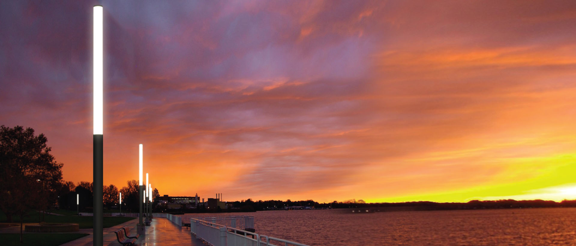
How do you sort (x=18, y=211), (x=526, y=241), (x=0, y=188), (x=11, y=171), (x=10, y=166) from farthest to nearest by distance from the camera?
1. (x=526, y=241)
2. (x=10, y=166)
3. (x=11, y=171)
4. (x=0, y=188)
5. (x=18, y=211)

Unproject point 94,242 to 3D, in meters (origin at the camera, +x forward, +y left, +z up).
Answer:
(7.25, 2.96, -1.82)

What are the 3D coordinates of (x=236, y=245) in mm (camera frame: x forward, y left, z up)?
(15219, 1658, -3926)

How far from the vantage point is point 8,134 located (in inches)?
2479

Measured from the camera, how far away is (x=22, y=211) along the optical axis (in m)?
26.7

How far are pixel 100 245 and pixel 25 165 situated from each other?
6370cm

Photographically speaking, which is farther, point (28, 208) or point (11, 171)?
point (11, 171)

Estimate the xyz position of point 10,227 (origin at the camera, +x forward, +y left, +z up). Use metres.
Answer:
(41.03, 24.00, -9.00)

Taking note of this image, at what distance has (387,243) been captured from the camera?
6594cm

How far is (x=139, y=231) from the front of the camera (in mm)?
27578

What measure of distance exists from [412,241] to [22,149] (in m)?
56.4

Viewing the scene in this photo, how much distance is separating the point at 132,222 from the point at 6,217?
2158cm

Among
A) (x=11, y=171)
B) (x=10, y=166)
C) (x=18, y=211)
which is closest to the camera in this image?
(x=18, y=211)

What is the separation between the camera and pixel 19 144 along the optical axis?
6212 centimetres

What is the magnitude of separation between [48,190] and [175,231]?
1272 cm

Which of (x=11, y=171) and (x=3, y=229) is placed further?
(x=11, y=171)

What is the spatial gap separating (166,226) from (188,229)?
4620mm

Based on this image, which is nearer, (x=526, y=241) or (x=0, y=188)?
(x=0, y=188)

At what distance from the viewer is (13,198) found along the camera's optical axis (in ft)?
87.9

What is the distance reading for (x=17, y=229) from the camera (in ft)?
121

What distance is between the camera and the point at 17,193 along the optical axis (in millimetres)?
26703

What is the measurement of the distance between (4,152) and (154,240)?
47.6 meters

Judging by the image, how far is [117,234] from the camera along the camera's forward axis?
19.1 meters
